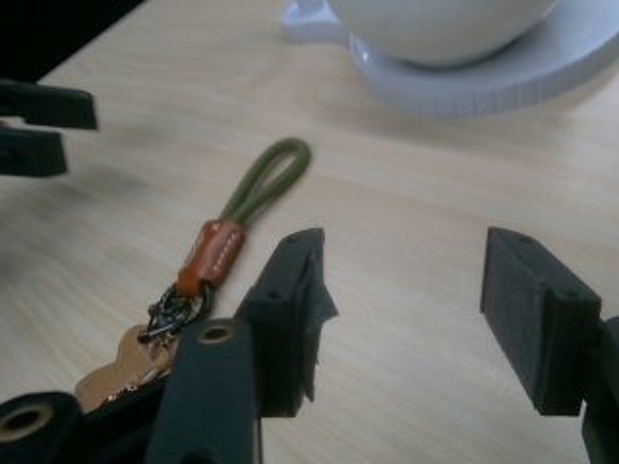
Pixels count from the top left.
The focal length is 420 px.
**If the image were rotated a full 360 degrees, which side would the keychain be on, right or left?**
left

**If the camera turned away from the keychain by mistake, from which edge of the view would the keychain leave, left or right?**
left

